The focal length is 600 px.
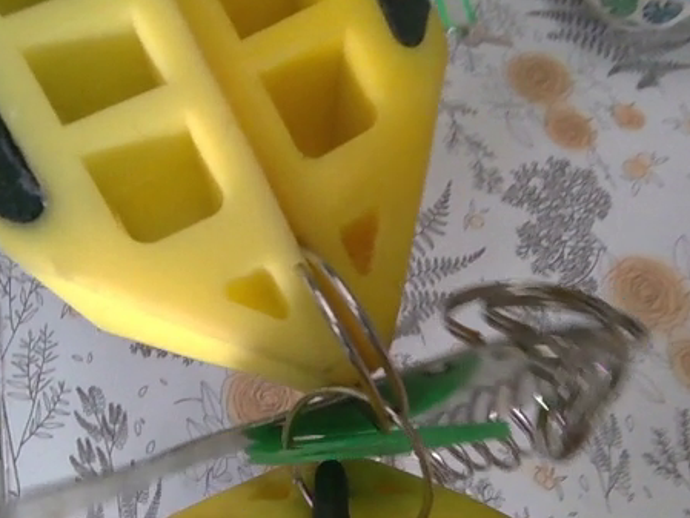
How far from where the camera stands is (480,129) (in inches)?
13.67

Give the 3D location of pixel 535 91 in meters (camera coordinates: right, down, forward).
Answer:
(0.114, -0.101, 0.365)

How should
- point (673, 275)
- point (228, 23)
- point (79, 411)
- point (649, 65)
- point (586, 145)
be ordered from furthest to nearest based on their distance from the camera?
point (649, 65), point (586, 145), point (673, 275), point (79, 411), point (228, 23)

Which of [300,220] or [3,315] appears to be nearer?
[300,220]

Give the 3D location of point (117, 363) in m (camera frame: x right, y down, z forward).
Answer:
(-0.103, 0.047, 0.266)

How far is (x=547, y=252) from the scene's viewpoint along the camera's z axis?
12.30 inches

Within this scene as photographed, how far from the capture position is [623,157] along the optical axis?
34.6 cm

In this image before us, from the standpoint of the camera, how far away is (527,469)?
0.852 ft

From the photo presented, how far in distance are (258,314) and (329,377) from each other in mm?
12

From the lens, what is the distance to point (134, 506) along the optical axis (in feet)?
0.785

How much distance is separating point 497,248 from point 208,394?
0.526 feet

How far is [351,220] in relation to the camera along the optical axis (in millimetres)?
64

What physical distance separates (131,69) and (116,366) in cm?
23.1

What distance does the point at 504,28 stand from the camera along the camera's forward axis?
39.0 centimetres

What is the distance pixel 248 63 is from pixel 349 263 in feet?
0.076

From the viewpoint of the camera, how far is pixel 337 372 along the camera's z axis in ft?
0.214

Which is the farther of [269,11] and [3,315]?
[3,315]

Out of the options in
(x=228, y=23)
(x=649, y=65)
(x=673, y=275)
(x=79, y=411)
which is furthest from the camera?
(x=649, y=65)

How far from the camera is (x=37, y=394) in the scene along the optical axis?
0.842ft

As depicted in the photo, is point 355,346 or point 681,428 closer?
point 355,346

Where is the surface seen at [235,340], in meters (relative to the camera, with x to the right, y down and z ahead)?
(-0.011, 0.008, 0.060)

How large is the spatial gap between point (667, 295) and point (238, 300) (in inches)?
11.84
